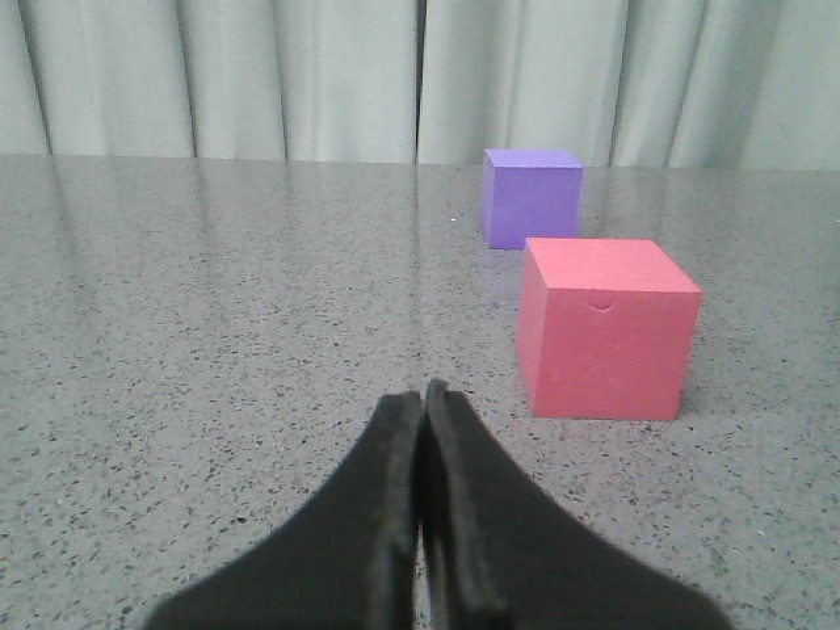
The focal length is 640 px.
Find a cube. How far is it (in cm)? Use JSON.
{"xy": [608, 307], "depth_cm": 25.0}
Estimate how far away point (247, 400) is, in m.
0.278
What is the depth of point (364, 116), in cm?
68.7
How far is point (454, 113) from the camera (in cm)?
68.6
